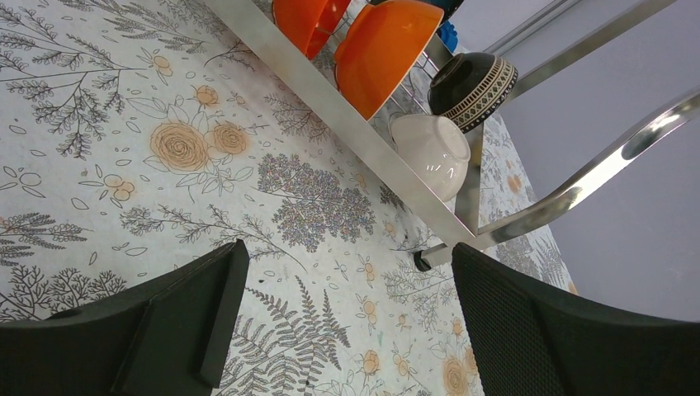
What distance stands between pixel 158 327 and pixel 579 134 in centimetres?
88.1

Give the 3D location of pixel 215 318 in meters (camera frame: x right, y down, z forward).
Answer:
(-0.044, 0.038, 0.116)

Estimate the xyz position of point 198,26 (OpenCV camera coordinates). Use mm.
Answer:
(-132, -151, 303)

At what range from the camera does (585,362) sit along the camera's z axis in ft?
0.206

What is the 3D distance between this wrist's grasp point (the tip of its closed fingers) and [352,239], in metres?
0.181

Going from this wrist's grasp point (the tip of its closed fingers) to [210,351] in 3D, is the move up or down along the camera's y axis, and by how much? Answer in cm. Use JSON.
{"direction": "down", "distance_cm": 2.9}

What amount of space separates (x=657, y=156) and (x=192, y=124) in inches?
32.06

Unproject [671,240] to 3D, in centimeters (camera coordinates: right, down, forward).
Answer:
(59.9, 7.2, 65.7)

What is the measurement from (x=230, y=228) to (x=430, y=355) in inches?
8.84

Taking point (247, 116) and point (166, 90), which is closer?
point (166, 90)

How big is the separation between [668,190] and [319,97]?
734 millimetres

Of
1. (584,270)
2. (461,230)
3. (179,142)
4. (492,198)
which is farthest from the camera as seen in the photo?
(584,270)

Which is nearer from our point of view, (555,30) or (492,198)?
(492,198)

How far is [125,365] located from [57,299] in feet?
0.471

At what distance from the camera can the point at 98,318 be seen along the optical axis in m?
0.067

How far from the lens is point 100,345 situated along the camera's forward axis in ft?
0.209

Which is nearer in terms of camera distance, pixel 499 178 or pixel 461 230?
pixel 461 230

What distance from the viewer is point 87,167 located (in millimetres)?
204

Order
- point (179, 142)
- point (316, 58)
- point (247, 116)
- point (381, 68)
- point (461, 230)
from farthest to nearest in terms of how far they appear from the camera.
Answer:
point (316, 58) > point (461, 230) > point (247, 116) > point (381, 68) > point (179, 142)

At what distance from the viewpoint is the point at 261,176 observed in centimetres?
28.7

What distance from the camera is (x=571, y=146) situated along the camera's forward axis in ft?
2.526

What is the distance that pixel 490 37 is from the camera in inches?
33.11

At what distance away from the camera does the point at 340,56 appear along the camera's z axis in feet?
0.971

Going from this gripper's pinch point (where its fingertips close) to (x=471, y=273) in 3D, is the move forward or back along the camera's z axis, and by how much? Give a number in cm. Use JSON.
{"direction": "back", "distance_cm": 2.6}

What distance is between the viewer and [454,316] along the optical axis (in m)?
0.391

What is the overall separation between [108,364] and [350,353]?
23.4cm

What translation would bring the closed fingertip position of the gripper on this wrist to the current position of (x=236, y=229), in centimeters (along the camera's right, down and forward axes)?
(-8.0, 0.1, 10.4)
